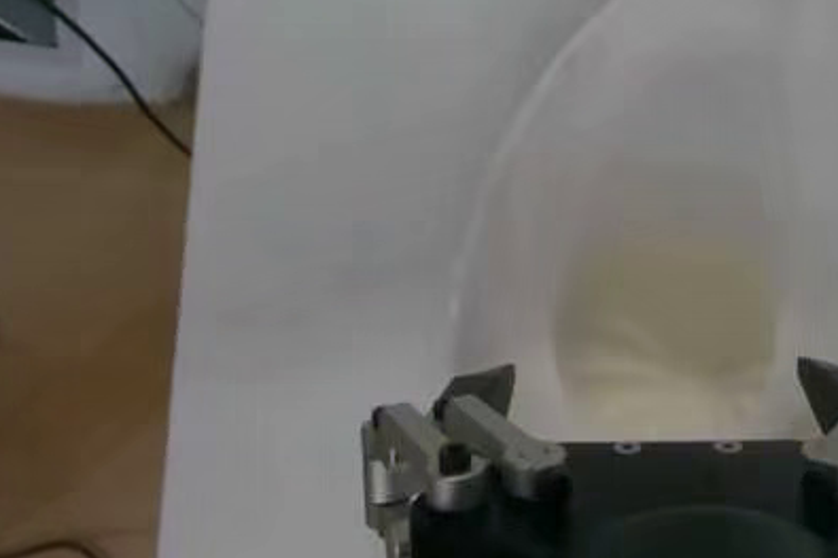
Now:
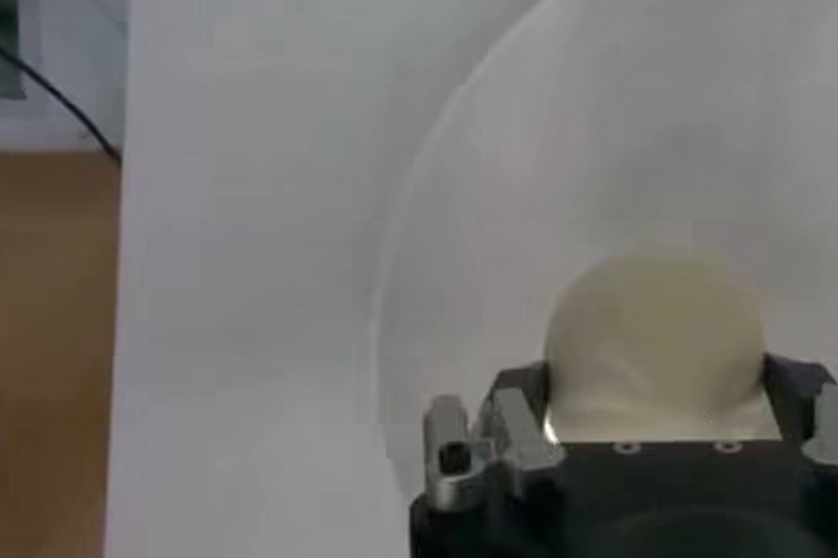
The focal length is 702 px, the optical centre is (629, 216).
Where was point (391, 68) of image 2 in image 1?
[480, 40]
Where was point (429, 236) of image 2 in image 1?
[514, 220]
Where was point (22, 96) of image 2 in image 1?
[55, 44]
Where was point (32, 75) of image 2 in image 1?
[68, 23]
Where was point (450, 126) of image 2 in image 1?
[545, 105]
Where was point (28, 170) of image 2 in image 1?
[56, 121]
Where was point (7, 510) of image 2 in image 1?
[23, 459]
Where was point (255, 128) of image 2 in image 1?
[335, 95]
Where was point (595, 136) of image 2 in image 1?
[689, 124]
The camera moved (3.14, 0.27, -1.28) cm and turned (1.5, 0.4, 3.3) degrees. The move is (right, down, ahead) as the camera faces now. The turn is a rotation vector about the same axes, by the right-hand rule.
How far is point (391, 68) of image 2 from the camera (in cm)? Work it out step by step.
Same point in image 1: (480, 40)
Lens distortion: small
With the camera's turn undone = (480, 40) rotated by (-1.5, -0.4, -3.3) degrees = (466, 68)
Disparity in x = 466 - 391 = 75 px
Pixels from centre = 466 - 629 = -163 px
Depth = (focal length * move right - pixels from centre * move ahead) / disparity = (702 * 3.14 - (-163) * (-1.28)) / 75 = (2204.28 - 208.64) / 75 = 1995.64 / 75 = 26.6 cm
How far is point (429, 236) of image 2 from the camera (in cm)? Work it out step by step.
Same point in image 1: (514, 220)
Lens distortion: small
With the camera's turn undone = (514, 220) rotated by (-1.5, -0.4, -3.3) degrees = (510, 245)
Disparity in x = 510 - 429 = 81 px
Pixels from centre = 510 - 629 = -119 px
Depth = (focal length * move right - pixels from centre * move ahead) / disparity = (702 * 3.14 - (-119) * (-1.28)) / 81 = (2204.28 - 152.32) / 81 = 2051.96 / 81 = 25.3 cm
